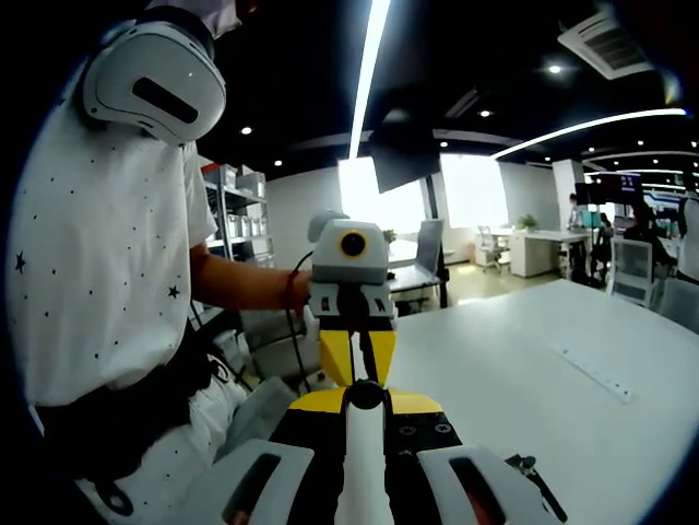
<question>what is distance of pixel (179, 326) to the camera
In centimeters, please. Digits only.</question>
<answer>16.6</answer>
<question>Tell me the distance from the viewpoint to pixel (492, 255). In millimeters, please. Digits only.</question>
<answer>4024</answer>
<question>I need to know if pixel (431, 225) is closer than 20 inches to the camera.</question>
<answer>Nope</answer>
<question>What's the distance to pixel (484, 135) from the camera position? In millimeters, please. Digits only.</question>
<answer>3393</answer>
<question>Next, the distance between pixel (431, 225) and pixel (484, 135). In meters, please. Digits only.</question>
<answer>4.074</answer>
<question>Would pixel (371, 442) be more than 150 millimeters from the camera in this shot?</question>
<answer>Yep</answer>
